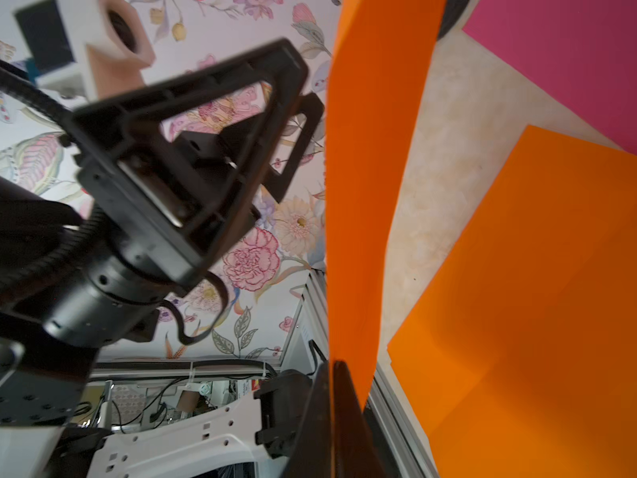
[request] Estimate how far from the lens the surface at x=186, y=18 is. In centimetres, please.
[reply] 42.2 cm
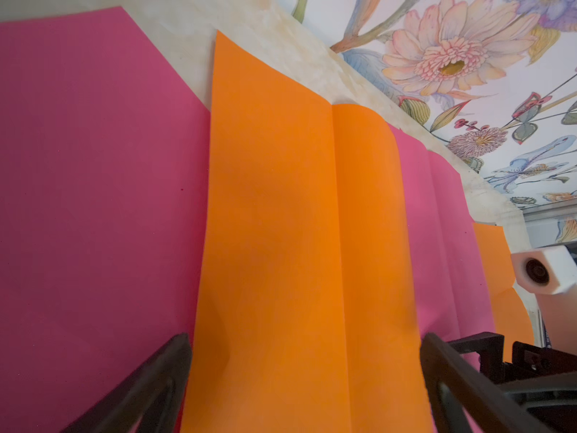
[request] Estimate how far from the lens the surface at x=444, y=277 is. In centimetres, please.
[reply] 25.5 cm
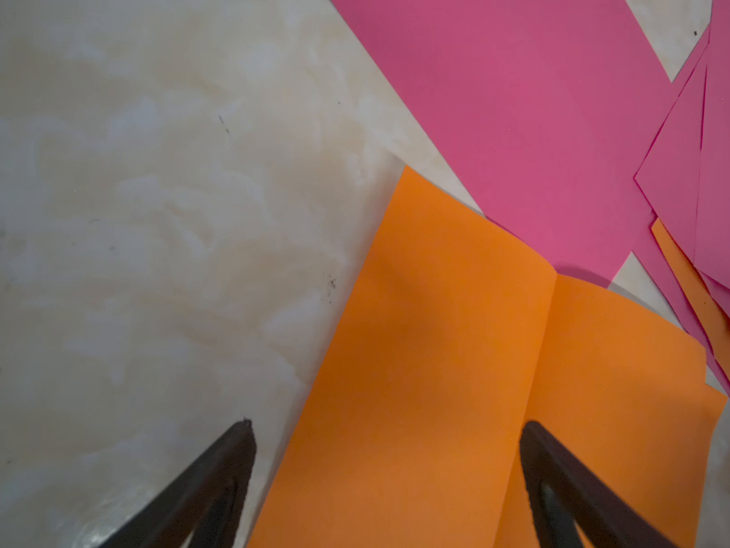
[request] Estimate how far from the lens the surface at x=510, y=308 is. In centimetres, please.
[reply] 14.2 cm
